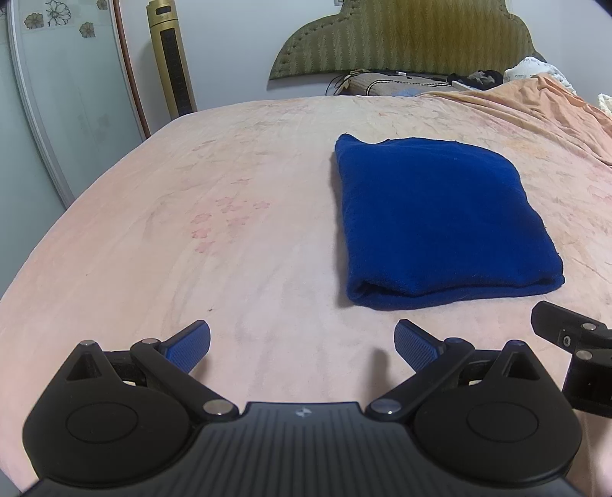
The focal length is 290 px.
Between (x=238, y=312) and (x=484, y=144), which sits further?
(x=484, y=144)

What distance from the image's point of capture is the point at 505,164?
0.883 ft

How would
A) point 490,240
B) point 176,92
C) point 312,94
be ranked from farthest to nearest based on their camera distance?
point 312,94 > point 176,92 > point 490,240

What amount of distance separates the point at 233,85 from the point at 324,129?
3.648ft

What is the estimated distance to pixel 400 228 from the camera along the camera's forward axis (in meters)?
0.21

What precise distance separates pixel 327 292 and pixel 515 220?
0.18m

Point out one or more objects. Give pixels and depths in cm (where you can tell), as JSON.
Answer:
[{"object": "dark blue garment", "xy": [440, 222], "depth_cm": 21.8}, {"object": "pink bedsheet", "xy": [230, 230], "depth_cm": 27.7}, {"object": "glass wardrobe door", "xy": [57, 115]}]

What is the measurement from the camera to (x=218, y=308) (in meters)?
0.21

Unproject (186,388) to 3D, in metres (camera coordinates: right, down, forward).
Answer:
(-0.031, 0.036, 0.066)

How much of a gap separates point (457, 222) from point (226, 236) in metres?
0.21

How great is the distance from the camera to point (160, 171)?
41.6 cm

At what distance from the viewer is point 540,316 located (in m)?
0.11

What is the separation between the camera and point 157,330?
0.19 metres

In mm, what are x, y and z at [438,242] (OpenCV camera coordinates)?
(106, -8, 206)

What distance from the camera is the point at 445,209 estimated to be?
22.7 cm

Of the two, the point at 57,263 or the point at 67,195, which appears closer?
the point at 57,263

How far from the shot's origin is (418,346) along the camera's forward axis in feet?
0.35

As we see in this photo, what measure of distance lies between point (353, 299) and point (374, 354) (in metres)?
0.04
